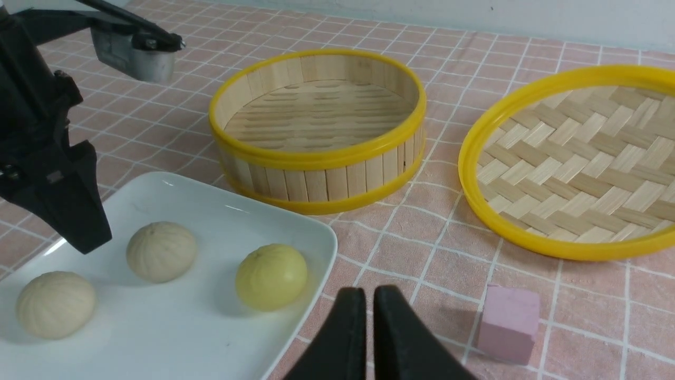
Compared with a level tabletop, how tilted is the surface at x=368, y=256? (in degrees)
0 deg.

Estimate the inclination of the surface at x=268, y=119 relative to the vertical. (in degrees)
86 deg.

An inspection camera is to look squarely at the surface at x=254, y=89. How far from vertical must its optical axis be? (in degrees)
83 deg.

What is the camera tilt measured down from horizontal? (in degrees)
39 deg.

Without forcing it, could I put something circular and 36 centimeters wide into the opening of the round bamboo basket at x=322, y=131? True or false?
False.

